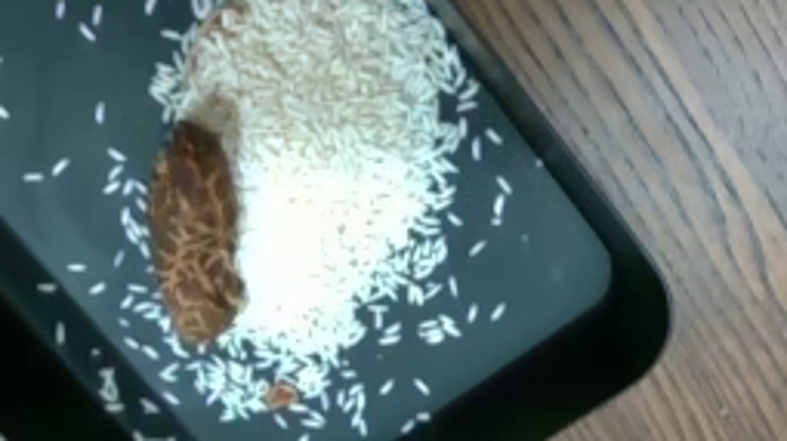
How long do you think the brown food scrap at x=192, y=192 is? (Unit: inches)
Estimated 2.7 in.
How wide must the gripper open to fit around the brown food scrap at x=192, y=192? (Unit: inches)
Just about 1.0 in.
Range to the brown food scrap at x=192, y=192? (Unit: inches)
Estimated at 11.4 in.
